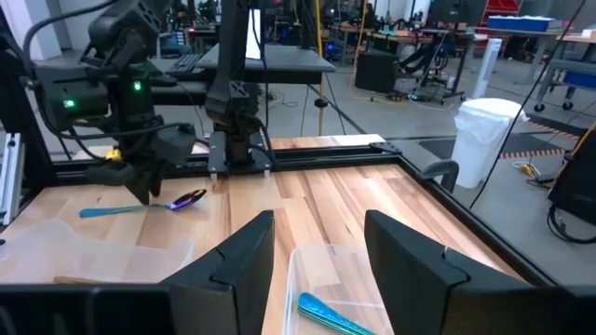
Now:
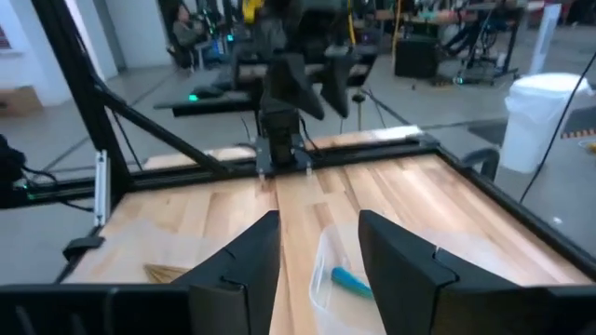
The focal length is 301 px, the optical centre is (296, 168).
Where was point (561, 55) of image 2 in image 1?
[499, 84]
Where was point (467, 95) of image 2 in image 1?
[419, 111]
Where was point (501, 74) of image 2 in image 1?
[450, 96]
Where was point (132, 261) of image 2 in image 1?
[39, 271]
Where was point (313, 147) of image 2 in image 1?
[272, 148]
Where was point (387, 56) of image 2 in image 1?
[349, 67]
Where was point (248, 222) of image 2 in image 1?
[193, 227]
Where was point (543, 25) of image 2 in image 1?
[486, 55]
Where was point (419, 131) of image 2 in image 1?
[382, 140]
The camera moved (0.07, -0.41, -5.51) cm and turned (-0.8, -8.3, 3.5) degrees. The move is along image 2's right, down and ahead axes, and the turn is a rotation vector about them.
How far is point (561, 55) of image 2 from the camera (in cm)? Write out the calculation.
In image 1: (499, 84)
Lens distortion: small
Without the rotation = (499, 84) rotated by (0.8, 8.3, -3.5) degrees = (564, 54)
Shift in x = 564 - 561 = 3 px, too small to triangulate
Depth by eye ~ 478.2 cm
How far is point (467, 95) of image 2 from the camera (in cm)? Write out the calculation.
In image 1: (419, 111)
Lens distortion: small
Without the rotation = (419, 111) rotated by (0.8, 8.3, -3.5) degrees = (470, 93)
Shift in x = 470 - 467 = 3 px, too small to triangulate
Depth by eye ~ 392.4 cm
